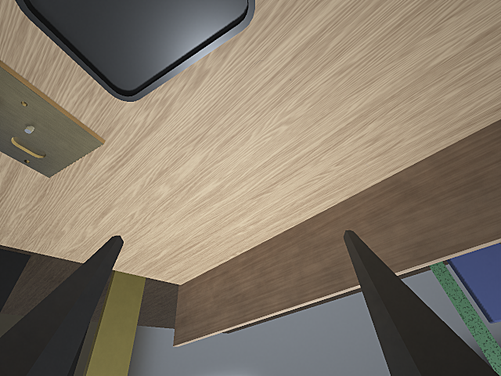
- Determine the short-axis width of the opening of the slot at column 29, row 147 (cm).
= 2.4
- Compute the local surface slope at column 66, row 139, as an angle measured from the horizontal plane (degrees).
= 0
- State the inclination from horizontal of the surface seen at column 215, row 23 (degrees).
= 0
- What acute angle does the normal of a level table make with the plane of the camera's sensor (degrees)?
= 41
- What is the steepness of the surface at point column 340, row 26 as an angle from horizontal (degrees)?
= 0
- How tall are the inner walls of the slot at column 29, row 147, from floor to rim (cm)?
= 0.5
